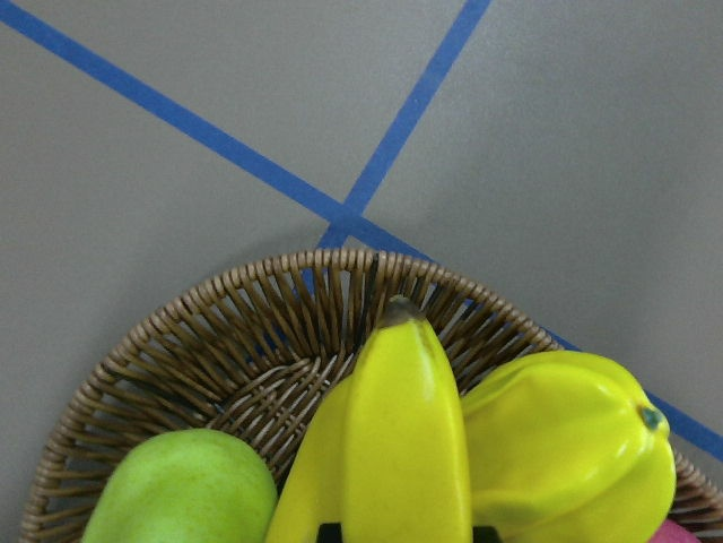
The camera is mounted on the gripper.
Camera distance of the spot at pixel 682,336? 246 millimeters
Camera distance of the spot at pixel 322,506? 150 millimeters
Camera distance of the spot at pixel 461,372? 223 millimeters
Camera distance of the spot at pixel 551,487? 150 millimeters
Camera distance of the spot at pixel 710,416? 245 millimeters
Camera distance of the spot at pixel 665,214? 250 millimeters
